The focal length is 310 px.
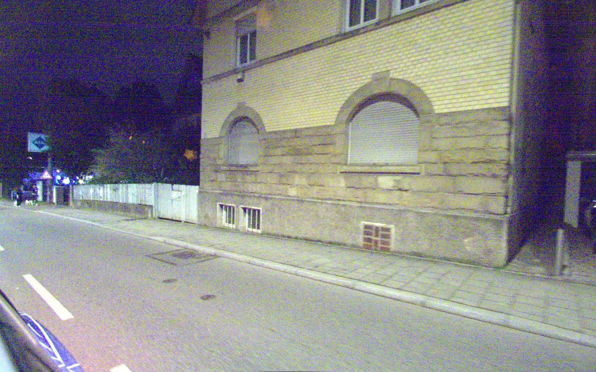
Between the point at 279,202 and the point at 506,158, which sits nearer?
the point at 506,158

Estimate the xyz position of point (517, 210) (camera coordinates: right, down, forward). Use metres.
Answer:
(3.90, 0.44, 5.40)

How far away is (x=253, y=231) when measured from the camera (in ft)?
31.0

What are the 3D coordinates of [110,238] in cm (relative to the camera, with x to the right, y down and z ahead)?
(-538, 152, 909)

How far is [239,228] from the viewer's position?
959 cm

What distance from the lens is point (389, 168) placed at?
21.0 feet

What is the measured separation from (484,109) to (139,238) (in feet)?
29.9

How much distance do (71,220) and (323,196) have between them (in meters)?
13.0

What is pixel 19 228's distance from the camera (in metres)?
11.6

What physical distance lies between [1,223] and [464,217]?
697 inches

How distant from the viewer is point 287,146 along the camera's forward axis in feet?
27.3

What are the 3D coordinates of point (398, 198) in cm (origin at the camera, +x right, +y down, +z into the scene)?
(212, 27, 629)

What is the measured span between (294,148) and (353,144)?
5.27 ft

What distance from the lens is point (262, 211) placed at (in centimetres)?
887

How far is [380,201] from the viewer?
6562 millimetres

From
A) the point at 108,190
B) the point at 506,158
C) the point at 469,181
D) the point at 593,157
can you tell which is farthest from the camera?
the point at 108,190

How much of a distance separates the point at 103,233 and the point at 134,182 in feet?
21.6

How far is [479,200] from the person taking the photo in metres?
5.33

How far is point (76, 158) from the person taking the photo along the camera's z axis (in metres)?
28.7

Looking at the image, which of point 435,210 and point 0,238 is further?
point 0,238

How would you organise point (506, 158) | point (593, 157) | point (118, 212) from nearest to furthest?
point (506, 158) < point (593, 157) < point (118, 212)

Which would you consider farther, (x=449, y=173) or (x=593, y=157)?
(x=593, y=157)

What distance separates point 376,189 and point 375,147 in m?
0.96
